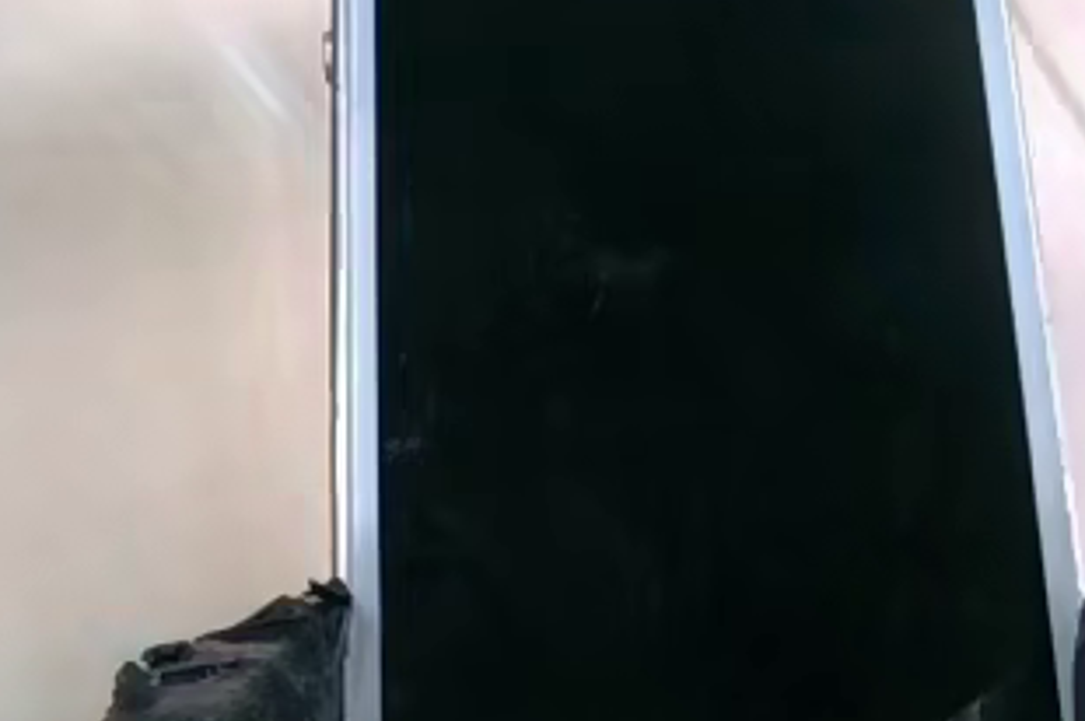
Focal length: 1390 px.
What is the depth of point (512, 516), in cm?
10.1
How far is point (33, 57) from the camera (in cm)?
19.5
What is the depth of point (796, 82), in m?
0.113
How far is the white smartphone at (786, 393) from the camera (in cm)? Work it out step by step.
True size ≈ 5.5 cm
Edge pixels: (336, 400), (1050, 390)
Size in pixels = √((1050 - 336)² + (400 - 390)²) = 714 px
Depth = focal length × true size / size in pixels = 1390 × 5.5 / 714 = 10.7 cm
